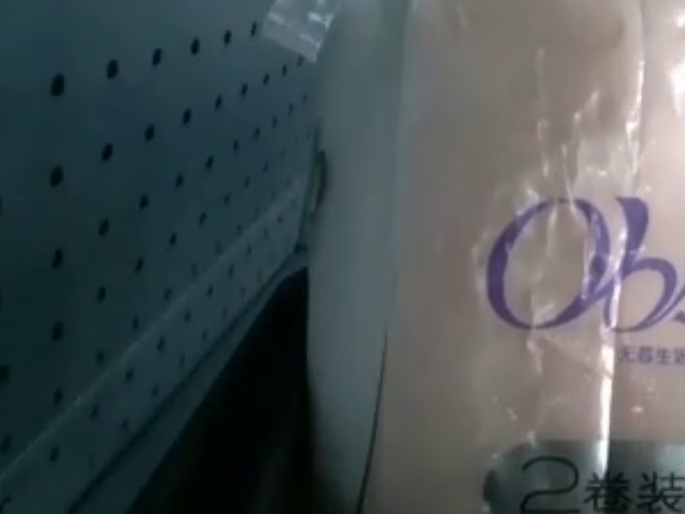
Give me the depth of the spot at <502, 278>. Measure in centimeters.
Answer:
approx. 6.3 centimeters
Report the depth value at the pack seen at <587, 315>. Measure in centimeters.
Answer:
approx. 6.2 centimeters
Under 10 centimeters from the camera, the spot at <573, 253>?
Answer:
yes
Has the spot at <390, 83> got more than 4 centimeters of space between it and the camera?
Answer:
yes
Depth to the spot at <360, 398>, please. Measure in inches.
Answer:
approx. 2.6 inches
